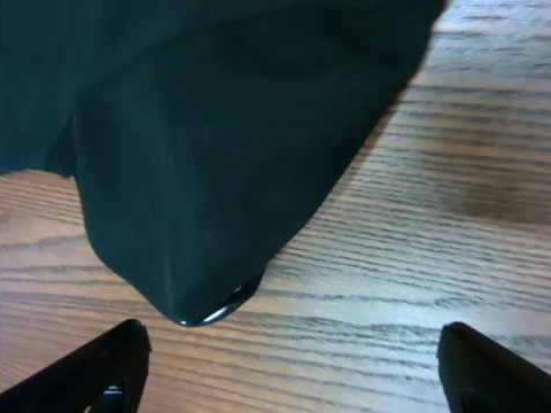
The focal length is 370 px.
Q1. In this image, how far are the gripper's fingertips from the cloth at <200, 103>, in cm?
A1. 9.5

